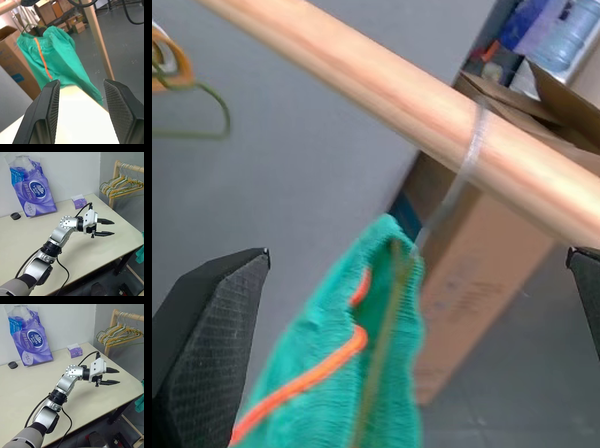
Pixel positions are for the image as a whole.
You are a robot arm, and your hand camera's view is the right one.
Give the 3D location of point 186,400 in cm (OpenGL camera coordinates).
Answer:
(-2.7, -2.5, -6.4)

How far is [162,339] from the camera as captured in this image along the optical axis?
0.07m

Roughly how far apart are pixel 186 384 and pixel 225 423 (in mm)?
18

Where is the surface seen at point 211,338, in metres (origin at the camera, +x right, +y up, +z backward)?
(-0.027, -0.019, -0.074)

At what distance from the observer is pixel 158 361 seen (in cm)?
6.3

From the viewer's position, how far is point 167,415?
0.198 ft

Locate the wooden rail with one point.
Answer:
(516,151)

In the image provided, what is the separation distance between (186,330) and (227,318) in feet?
0.04

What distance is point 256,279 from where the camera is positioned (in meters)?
0.10

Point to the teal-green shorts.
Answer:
[317, 415]

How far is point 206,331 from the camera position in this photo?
0.07m

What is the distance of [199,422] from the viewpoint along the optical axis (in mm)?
69

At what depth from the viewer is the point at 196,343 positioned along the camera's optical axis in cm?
6.8

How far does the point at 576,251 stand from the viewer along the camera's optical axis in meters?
0.11
